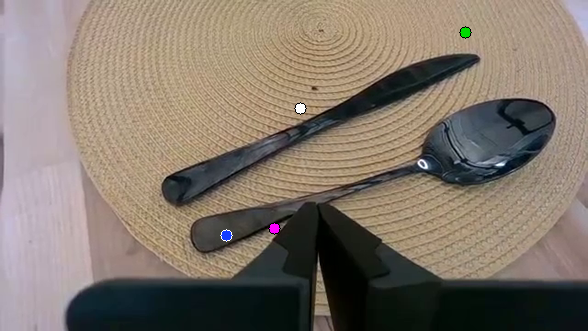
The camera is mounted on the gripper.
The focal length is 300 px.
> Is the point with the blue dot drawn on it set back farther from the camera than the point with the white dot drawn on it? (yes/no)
no
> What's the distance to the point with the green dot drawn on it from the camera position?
8.2 inches
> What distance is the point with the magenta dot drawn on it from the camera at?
6.2 inches
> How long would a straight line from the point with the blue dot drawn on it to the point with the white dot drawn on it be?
3.4 inches
